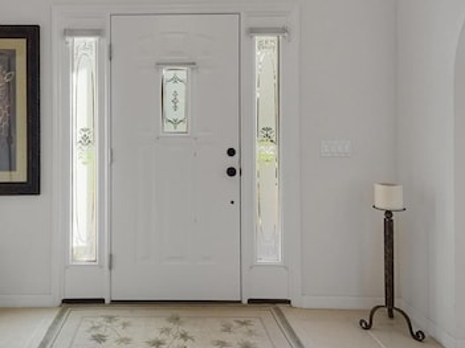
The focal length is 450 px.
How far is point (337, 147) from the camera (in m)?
3.277
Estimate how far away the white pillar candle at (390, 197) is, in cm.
290.0
